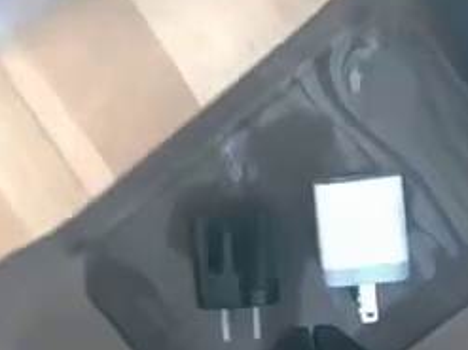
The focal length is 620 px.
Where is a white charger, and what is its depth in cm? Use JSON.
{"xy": [359, 205], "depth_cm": 22.1}
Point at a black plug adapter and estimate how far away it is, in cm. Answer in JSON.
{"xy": [232, 229], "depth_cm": 24.8}
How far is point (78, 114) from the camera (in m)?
0.26
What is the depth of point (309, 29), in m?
0.25
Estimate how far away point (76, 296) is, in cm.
27.1
